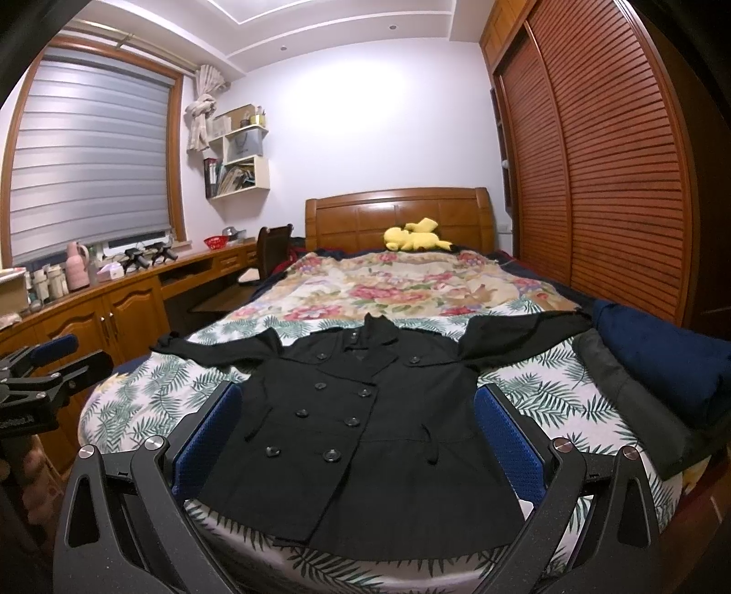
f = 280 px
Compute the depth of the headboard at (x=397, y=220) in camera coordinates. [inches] 80.8
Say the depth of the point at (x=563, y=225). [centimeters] 102.0
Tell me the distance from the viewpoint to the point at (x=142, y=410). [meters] 0.418
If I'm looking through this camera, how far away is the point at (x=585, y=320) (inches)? 21.6
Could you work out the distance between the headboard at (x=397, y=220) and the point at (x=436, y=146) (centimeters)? 71.5
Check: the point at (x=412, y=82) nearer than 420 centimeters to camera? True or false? true
